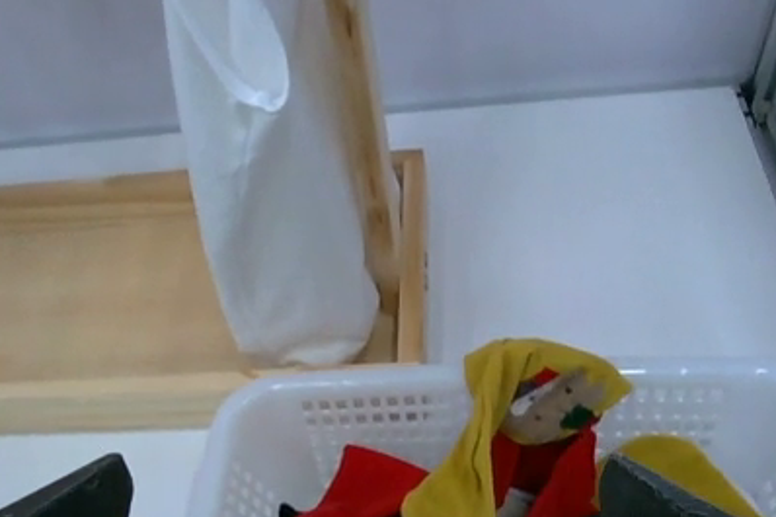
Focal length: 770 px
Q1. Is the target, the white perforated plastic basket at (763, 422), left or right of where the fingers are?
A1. right

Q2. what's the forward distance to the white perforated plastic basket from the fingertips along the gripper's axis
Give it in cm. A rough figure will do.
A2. 17 cm

